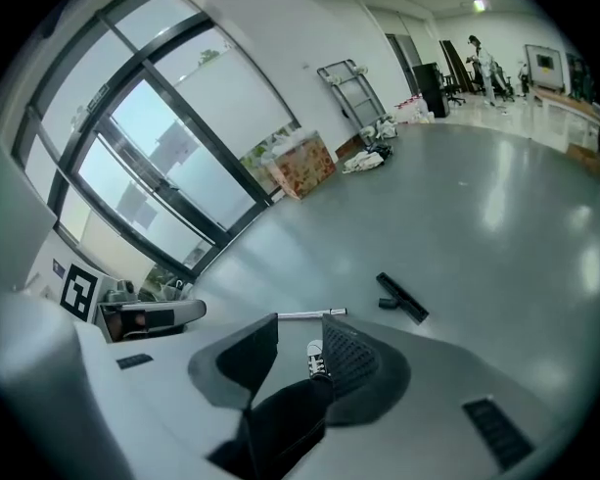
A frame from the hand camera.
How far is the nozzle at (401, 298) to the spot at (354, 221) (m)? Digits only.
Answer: 0.59
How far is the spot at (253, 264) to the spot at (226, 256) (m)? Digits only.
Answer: 0.69
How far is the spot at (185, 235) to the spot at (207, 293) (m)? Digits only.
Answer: 0.82
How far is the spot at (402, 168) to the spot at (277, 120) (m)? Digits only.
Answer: 1.57
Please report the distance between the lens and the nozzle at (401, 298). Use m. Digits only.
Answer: 0.51
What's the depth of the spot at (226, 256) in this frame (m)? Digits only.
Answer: 1.79
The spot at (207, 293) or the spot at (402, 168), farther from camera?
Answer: spot at (207, 293)
